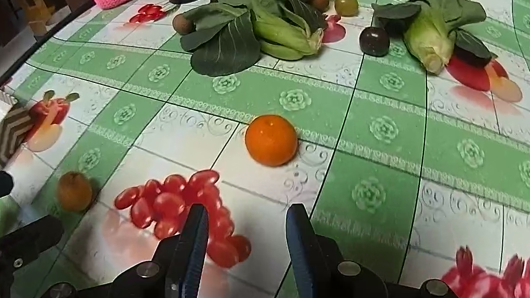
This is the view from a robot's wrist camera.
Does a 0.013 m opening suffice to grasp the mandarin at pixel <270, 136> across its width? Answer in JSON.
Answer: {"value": false}
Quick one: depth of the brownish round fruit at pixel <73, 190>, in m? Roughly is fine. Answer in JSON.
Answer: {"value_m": 0.17}
